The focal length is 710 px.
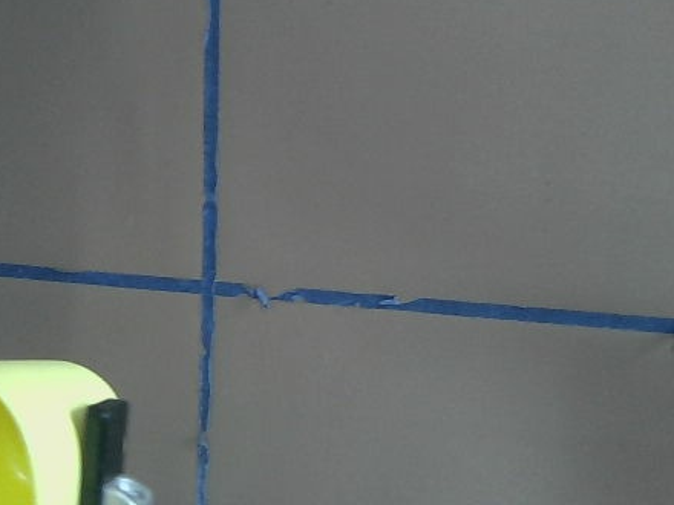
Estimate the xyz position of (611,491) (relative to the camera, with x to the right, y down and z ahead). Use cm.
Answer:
(17.9, 15.6, 47.4)

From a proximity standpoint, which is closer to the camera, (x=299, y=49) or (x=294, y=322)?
(x=299, y=49)

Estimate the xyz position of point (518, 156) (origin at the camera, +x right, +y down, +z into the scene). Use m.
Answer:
(0.111, -0.059, 0.444)

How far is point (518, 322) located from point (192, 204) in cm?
22.4

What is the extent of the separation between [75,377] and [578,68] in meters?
0.338

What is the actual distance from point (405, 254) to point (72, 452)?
27.6 cm

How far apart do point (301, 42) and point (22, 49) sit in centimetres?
18.5

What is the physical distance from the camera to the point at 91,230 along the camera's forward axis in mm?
471

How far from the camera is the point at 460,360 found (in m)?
0.467

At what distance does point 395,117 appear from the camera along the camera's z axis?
1.462 ft

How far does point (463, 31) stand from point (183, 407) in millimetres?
308

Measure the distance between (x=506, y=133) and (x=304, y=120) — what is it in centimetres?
12.5

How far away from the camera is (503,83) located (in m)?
0.438

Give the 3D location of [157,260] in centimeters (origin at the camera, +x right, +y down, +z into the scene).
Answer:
(-12.2, 0.6, 47.1)

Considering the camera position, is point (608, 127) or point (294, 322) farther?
point (294, 322)

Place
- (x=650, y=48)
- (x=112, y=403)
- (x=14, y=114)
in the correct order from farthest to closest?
1. (x=14, y=114)
2. (x=650, y=48)
3. (x=112, y=403)

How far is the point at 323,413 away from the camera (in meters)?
0.480

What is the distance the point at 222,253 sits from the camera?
46.7 cm

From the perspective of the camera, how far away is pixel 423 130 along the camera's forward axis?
0.446 meters

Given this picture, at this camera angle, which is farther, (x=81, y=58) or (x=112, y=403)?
(x=81, y=58)

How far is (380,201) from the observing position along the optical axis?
45.4 centimetres

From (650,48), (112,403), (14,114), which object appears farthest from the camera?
(14,114)

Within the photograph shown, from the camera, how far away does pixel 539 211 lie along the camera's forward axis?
449 mm
